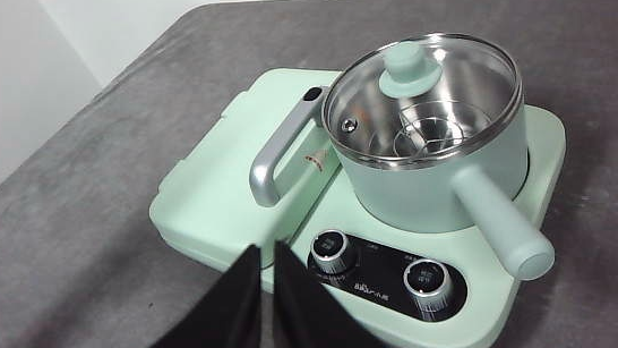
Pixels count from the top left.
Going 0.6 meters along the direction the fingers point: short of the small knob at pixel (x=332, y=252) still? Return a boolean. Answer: False
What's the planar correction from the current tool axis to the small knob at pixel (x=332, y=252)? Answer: Right 0.056 meters; down 0.171 meters
